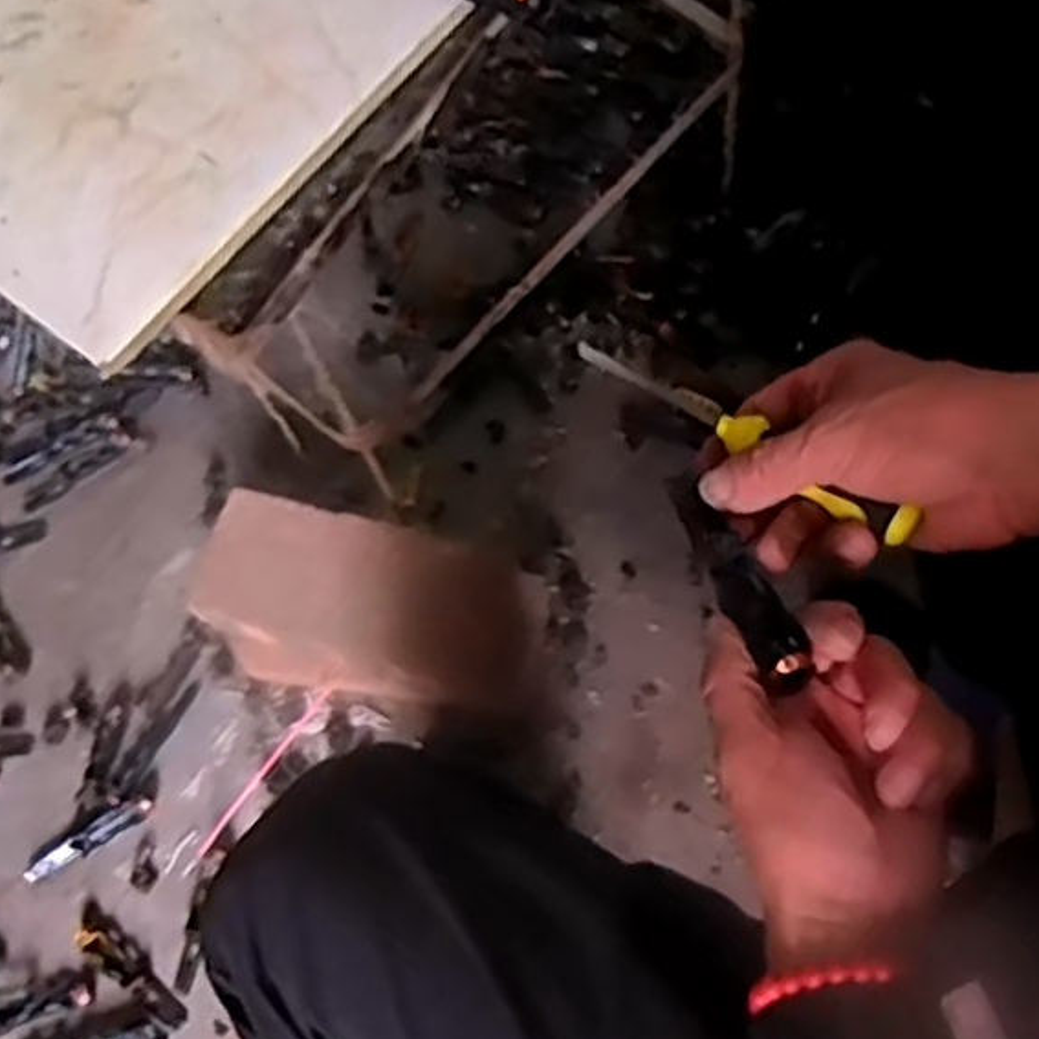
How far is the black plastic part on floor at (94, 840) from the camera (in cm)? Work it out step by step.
Endpoints: (23, 879), (151, 798)
True span: about 11.5 cm
Apparent span = sqrt((151 - 23)^2 + (879 - 798)^2) = 151 px
Focal length: about 1130 px
Depth = focal length * true span / apparent span = 1130 * 11.5 / 151 = 86.1 cm
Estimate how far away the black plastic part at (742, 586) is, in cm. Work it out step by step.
Endpoints: (680, 478), (802, 690)
True span: about 8.9 cm
Apparent span = sqrt((802 - 680)^2 + (690 - 478)^2) = 245 px
Depth = focal length * true span / apparent span = 1130 * 8.9 / 245 = 41.0 cm
